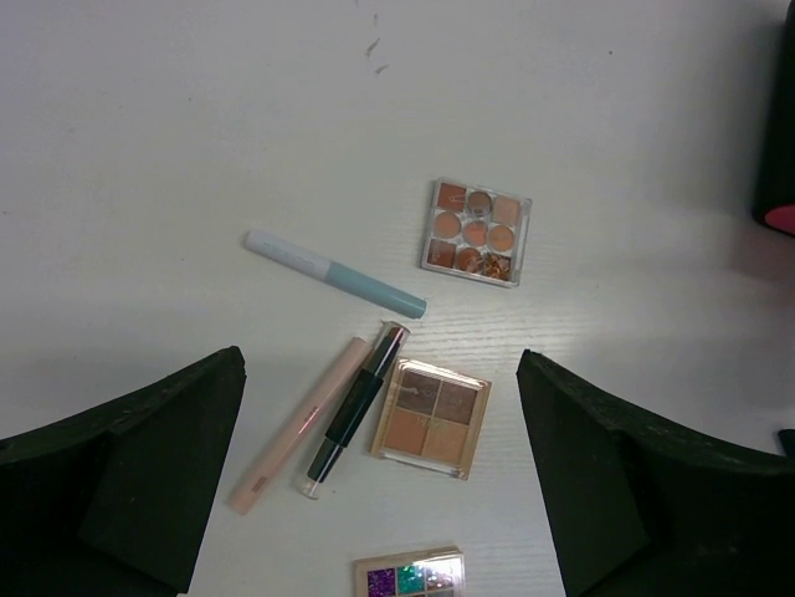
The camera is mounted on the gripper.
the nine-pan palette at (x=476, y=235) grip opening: 7 centimeters
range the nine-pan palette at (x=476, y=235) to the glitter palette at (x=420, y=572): 23 centimeters
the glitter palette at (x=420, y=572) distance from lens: 32 centimeters
